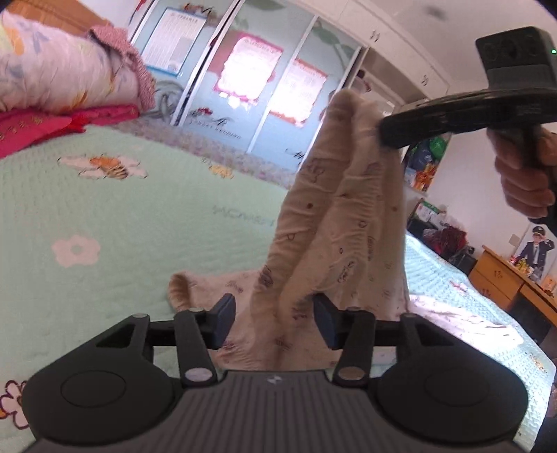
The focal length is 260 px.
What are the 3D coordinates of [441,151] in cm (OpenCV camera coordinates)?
(189.8, -97.4, 238.7)

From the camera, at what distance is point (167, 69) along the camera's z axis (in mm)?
1711

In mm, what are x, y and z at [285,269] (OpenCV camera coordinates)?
(6, 17, 140)

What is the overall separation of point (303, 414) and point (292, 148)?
2.474 metres

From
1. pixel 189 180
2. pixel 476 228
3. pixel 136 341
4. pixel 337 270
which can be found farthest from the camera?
pixel 476 228

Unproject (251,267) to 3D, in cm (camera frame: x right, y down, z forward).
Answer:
(-2.8, 3.7, 32.2)

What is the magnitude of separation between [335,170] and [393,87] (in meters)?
3.416

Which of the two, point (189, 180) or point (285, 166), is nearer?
point (189, 180)

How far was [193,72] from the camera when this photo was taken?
1.785 metres

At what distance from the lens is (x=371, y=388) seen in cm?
5.4

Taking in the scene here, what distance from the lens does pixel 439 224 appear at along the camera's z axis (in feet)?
6.764

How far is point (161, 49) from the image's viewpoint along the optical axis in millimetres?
1604

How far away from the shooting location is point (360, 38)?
6.209ft

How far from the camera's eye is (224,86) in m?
1.916

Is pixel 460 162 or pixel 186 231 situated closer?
pixel 186 231

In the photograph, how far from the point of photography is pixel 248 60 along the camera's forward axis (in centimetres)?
185.1

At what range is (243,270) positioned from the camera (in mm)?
296

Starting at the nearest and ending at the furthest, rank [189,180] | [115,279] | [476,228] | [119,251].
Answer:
1. [115,279]
2. [119,251]
3. [189,180]
4. [476,228]

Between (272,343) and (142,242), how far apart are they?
188 mm

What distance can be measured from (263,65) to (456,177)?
219.3 centimetres

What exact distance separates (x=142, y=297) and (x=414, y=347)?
19.7cm

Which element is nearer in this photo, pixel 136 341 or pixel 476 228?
pixel 136 341

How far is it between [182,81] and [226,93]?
40.1cm
